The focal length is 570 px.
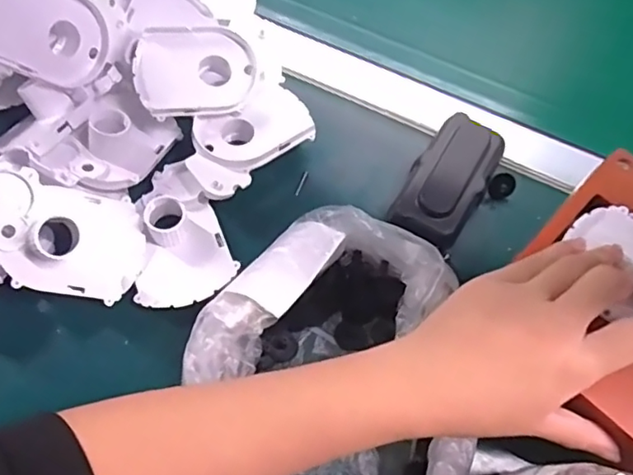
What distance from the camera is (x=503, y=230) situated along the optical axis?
0.431 m

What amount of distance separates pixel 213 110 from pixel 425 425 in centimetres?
25.2

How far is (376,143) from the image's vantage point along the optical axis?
0.440 meters

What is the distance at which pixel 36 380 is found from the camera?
14.08 inches

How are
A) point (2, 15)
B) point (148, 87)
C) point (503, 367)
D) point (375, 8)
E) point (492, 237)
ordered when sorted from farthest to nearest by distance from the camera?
point (375, 8) > point (492, 237) > point (148, 87) > point (2, 15) > point (503, 367)

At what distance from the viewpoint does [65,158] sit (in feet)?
1.211

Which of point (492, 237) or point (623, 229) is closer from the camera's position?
point (623, 229)

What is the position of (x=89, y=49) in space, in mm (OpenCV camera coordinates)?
(-159, -132, 390)

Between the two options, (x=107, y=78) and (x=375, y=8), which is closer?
(x=107, y=78)

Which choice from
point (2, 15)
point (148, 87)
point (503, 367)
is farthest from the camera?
point (148, 87)

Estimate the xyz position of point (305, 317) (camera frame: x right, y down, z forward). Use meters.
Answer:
(-0.008, 0.053, 0.376)

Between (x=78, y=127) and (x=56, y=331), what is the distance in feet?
0.453

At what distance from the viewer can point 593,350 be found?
0.924ft

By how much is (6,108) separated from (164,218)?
0.144 metres

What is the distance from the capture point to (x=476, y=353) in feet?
0.930

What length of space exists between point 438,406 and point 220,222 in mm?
193

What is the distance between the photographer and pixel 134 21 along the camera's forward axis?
16.32 inches

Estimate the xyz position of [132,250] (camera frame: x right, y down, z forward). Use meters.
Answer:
(-0.122, 0.008, 0.370)

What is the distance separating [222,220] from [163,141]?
75 millimetres

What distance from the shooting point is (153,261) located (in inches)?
14.80

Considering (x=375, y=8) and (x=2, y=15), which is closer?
(x=2, y=15)

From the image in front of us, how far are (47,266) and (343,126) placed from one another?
0.235 meters

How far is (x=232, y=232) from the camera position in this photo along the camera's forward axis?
0.395 metres
